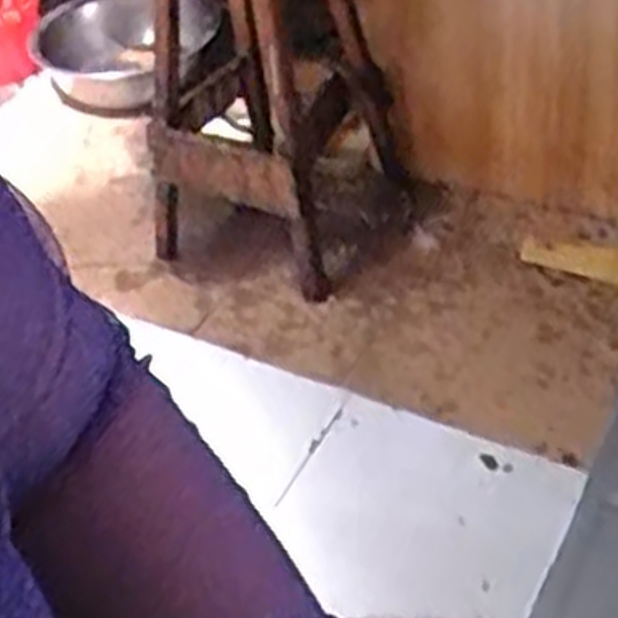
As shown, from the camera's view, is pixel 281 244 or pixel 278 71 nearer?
pixel 278 71

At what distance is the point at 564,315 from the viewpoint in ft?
5.54

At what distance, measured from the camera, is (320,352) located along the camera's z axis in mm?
1841

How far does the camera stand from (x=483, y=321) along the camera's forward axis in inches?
69.54

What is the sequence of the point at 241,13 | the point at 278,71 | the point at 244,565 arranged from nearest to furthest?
the point at 244,565 < the point at 278,71 < the point at 241,13

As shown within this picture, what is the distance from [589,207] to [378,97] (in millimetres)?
423

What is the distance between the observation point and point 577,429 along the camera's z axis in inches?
62.90

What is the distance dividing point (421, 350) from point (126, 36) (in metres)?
1.07

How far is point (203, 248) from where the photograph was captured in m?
1.89

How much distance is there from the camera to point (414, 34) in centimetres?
192.1

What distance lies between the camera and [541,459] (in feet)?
5.25

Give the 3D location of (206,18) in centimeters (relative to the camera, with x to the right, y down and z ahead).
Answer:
(-23.7, -67.0, 254.4)

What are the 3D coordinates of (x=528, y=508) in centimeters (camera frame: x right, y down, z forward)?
(30.3, 27.3, 155.4)

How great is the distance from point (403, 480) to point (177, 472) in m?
1.32

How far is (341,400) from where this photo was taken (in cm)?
179.2

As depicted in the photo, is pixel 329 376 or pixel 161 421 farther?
pixel 329 376

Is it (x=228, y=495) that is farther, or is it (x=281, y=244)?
(x=281, y=244)

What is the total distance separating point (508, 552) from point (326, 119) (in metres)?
0.83

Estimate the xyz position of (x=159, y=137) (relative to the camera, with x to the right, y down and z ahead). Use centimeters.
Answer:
(-24.7, -28.4, 183.7)

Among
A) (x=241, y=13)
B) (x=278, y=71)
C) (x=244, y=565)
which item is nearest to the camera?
(x=244, y=565)

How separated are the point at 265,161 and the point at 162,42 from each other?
0.25 meters

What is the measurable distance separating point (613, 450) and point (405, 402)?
92.9cm

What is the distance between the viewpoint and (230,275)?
75.12 inches
